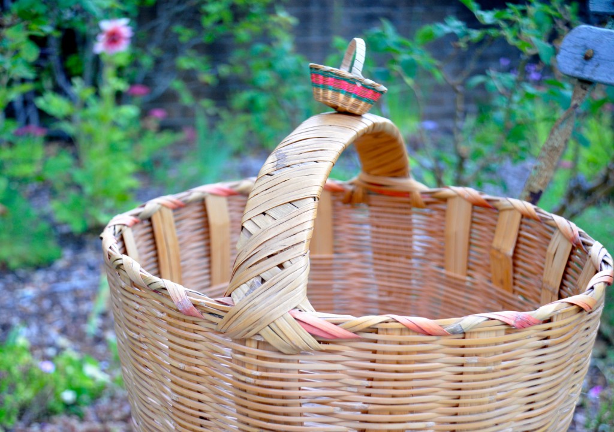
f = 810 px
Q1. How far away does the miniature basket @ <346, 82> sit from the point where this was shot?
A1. 25.0 inches

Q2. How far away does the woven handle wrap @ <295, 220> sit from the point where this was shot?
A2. 22.3 inches

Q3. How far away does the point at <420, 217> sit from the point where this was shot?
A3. 33.3 inches

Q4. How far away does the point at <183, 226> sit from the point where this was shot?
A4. 31.4 inches

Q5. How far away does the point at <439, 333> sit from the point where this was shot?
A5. 21.3 inches

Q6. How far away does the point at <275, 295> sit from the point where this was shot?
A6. 21.5 inches

